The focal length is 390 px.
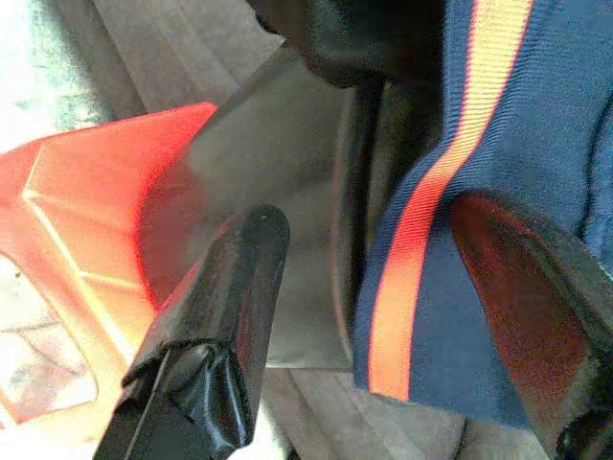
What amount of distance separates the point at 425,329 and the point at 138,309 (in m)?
0.295

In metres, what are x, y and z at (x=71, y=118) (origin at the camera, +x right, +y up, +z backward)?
(-0.476, 0.216, -0.784)

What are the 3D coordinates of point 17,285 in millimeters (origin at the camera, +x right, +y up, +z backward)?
(-468, -97, -628)

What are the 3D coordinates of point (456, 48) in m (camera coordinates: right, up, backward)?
(0.031, 0.036, -0.080)

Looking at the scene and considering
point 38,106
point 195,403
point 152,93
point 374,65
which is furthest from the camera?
point 38,106

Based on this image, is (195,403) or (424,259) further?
(424,259)

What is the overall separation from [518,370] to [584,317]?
2.2 centimetres

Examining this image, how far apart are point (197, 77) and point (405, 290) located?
55.5 centimetres

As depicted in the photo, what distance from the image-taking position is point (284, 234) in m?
0.096

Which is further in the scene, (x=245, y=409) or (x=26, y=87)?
(x=26, y=87)

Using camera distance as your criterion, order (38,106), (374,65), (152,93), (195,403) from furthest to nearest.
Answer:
(38,106)
(152,93)
(374,65)
(195,403)

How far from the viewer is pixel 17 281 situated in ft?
2.072

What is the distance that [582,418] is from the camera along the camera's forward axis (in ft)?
0.200

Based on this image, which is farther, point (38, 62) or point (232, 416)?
point (38, 62)

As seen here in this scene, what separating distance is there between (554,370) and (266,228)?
5.9 cm

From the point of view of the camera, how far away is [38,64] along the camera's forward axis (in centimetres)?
76.2

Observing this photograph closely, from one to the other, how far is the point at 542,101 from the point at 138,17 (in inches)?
24.65

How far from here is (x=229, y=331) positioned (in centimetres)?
6.1

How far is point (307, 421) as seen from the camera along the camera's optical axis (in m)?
0.720

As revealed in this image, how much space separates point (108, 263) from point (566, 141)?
336 millimetres

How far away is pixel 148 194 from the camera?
1.195ft

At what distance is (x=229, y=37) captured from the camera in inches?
22.50

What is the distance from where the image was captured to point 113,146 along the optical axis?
0.367m
